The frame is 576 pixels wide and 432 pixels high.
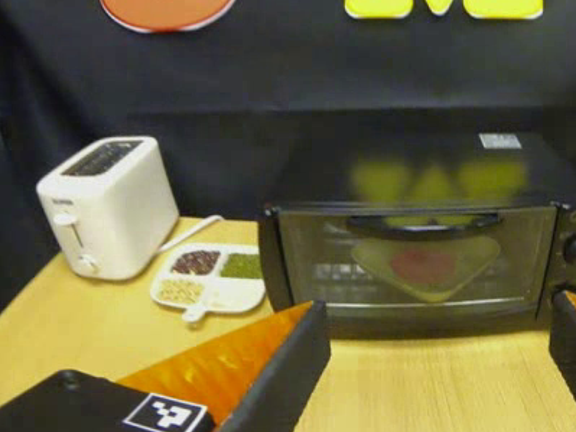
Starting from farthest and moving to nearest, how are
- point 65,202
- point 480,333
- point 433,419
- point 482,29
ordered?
point 482,29, point 65,202, point 480,333, point 433,419

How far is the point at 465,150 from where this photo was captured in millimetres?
496

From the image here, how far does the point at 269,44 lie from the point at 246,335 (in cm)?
66.0

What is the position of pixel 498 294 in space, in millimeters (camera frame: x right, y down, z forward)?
(209, 100, 440)

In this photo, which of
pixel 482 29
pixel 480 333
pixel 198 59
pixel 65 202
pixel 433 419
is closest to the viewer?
pixel 433 419

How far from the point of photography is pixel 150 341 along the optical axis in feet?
1.744

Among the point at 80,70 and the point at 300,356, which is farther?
the point at 80,70

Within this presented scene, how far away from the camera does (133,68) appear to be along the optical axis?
0.737 meters

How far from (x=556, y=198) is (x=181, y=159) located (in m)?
0.622

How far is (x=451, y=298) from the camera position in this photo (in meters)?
0.456

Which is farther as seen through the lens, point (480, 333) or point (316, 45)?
point (316, 45)

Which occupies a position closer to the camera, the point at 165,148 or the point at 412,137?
the point at 412,137

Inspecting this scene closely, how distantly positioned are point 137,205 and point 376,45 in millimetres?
465

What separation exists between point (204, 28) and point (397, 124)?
0.374 metres

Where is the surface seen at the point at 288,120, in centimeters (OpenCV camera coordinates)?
(-0.2, -17.6, 75.0)

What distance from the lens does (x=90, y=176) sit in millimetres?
575

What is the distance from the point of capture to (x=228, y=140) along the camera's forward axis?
2.560 ft

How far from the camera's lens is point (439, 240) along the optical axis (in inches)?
16.20

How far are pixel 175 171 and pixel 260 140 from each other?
0.570 ft

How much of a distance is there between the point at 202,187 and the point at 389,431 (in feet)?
1.869

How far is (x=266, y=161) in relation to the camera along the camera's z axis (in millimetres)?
789

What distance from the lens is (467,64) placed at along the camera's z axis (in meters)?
0.674

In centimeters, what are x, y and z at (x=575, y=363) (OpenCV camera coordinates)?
(7.9, 5.6, 11.4)
